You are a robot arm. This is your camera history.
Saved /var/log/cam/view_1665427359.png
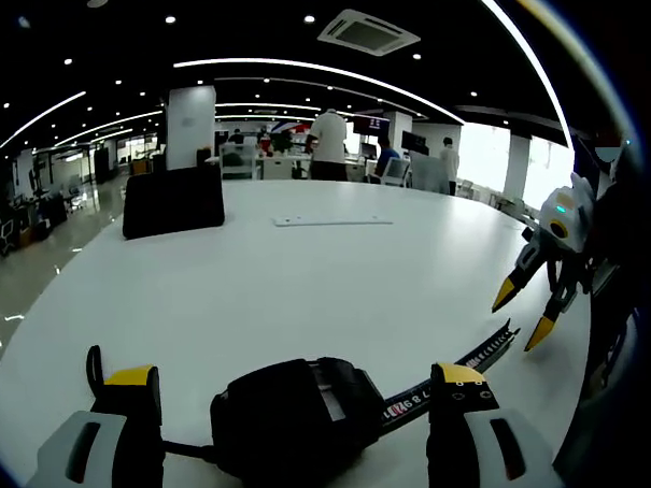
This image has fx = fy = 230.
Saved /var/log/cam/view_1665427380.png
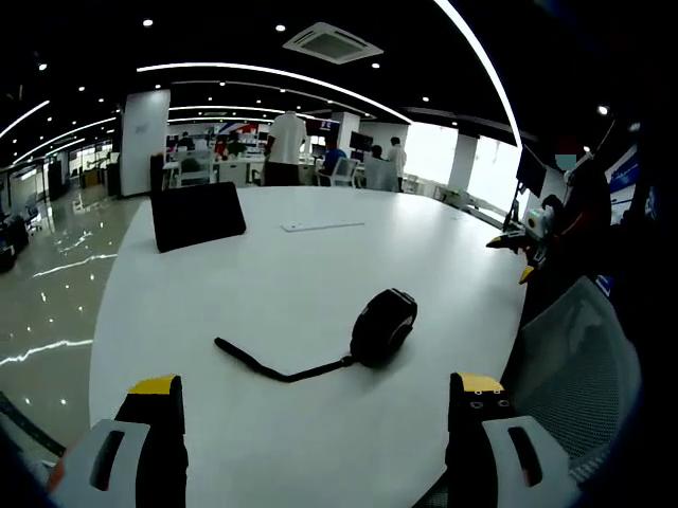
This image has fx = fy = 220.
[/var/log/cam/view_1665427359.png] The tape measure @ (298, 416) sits 0.06 m from the camera.
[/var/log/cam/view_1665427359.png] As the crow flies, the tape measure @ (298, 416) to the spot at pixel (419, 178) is 1.99 m.
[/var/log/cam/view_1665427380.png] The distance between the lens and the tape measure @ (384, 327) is 0.23 m.
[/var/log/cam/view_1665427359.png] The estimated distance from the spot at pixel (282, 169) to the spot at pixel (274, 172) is 0.13 m.
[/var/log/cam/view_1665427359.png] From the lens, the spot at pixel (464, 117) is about 4.73 m away.
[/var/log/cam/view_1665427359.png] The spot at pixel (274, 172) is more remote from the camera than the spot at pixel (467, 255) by 2.83 m.
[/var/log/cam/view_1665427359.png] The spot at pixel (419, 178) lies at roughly 1.77 m from the camera.
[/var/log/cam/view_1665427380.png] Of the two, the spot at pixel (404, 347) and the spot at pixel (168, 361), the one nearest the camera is the spot at pixel (168, 361).
